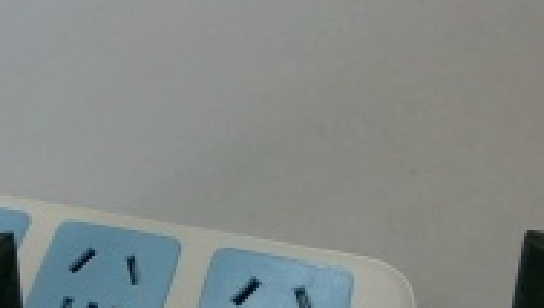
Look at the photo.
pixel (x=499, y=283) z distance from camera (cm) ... 18.0
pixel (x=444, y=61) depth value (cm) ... 23.1
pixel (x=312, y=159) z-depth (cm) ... 20.8
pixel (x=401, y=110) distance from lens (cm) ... 21.8
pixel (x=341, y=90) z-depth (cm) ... 22.5
